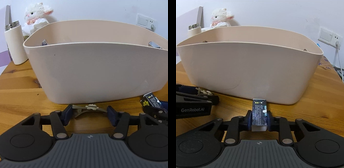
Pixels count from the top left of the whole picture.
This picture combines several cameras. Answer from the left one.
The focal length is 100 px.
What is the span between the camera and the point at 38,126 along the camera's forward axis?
71mm

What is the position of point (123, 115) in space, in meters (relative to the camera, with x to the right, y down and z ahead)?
(0.040, 0.033, 0.090)

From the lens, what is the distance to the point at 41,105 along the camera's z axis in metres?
0.17

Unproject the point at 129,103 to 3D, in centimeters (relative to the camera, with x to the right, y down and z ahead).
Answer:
(8.8, 3.9, 17.0)

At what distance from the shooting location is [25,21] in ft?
1.08

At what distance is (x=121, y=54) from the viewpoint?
0.292 feet

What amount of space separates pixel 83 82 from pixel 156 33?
746 mm

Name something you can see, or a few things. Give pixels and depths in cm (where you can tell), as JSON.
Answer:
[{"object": "steel lid", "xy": [12, 25]}, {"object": "round wooden table", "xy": [12, 100], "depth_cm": 17.8}, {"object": "beige hair clip", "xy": [89, 108], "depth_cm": 15.0}, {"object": "large beige plastic basket", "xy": [103, 72], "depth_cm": 10.9}, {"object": "plush lamb", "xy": [37, 15], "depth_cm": 32.2}]

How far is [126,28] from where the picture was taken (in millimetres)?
245

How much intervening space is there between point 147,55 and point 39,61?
0.399 ft

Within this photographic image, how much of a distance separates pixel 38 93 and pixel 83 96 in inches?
4.32

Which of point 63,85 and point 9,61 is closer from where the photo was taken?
point 63,85

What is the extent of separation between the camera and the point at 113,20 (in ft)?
1.48

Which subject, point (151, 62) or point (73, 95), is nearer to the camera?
point (151, 62)

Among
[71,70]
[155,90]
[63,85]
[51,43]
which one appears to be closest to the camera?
[71,70]

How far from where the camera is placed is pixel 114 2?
1.225 ft

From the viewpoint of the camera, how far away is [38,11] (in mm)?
312

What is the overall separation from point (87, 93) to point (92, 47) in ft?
0.25
